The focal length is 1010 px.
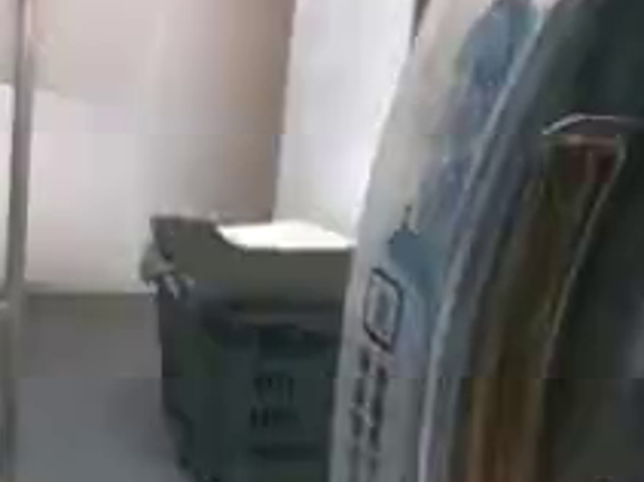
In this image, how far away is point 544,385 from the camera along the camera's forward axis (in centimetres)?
31.0

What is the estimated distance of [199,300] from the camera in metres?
1.617

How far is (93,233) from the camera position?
321.8 centimetres

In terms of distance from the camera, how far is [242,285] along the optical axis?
5.359 feet

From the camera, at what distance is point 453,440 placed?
304 mm

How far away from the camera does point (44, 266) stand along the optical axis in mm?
3170

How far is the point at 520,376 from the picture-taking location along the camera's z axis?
1.005 ft

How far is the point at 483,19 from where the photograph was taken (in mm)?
280

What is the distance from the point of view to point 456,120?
28.9 cm
